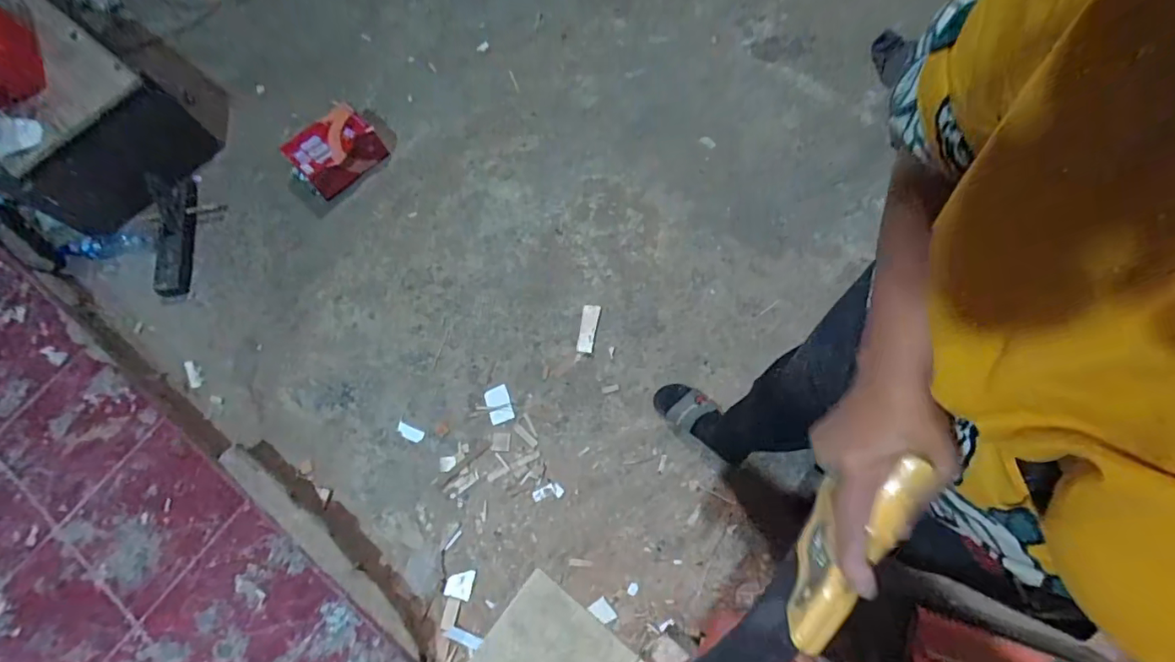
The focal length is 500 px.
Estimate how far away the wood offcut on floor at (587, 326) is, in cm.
128.1
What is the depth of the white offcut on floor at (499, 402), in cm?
124.3
